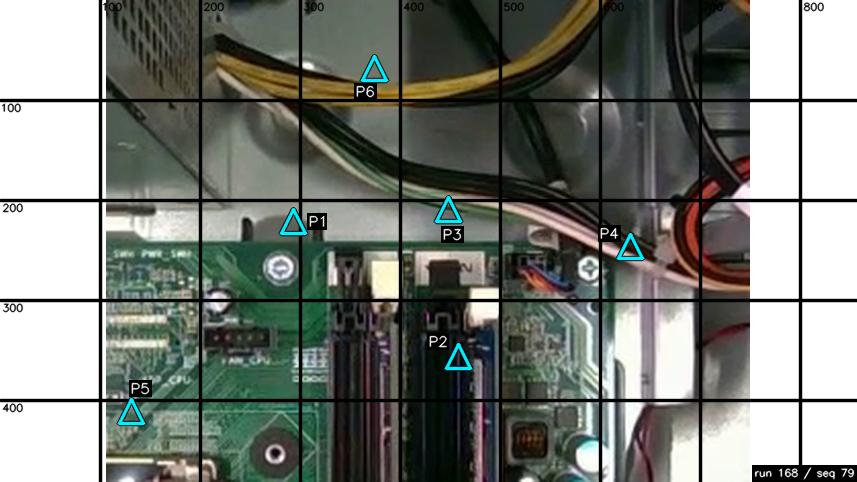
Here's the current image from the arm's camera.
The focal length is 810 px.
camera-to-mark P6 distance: 20.6 centimetres
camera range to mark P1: 19.8 centimetres
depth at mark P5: 18.1 centimetres
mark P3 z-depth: 19.4 centimetres
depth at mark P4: 18.7 centimetres
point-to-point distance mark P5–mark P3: 8.9 centimetres
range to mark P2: 18.1 centimetres
